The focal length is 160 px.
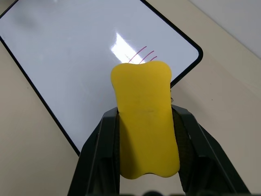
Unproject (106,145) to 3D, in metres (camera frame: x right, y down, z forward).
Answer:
(-0.009, 0.019, 0.065)

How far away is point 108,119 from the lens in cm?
8.2

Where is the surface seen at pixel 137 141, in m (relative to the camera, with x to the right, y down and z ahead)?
(0.005, 0.023, 0.085)

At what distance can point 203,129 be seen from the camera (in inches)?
2.85

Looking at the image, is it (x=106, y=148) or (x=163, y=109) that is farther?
(x=163, y=109)

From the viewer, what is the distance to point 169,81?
0.308 ft

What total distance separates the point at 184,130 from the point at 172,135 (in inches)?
0.45

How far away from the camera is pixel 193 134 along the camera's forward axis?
2.70 inches

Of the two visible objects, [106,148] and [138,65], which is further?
[138,65]

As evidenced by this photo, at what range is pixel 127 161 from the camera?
0.084 m

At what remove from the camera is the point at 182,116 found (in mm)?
81

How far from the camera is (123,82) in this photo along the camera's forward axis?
9.5cm

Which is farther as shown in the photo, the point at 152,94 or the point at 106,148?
the point at 152,94

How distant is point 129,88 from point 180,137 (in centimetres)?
3.8

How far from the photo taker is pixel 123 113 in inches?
3.57

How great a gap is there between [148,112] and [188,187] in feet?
0.130
